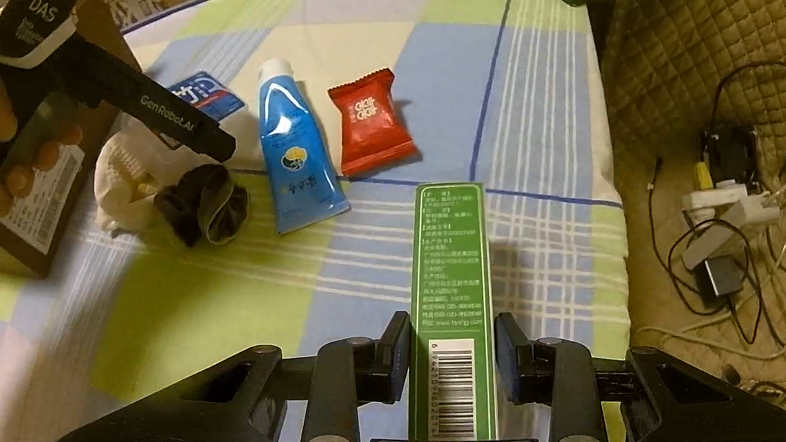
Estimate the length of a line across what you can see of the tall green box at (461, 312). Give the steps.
Actual size ≈ 2.6 cm
Endpoints: (410, 312), (492, 312)
Size in pixels = 492 - 410 = 82 px
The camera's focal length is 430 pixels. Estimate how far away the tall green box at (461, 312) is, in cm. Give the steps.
Depth = focal length · actual size / size in pixels = 430 · 2.6 / 82 = 13.6 cm
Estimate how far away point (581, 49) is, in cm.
32.4
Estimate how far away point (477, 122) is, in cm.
28.5
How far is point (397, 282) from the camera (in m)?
0.227
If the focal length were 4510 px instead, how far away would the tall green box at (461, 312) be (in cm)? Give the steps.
Depth = focal length · actual size / size in pixels = 4510 · 2.6 / 82 = 143.0 cm
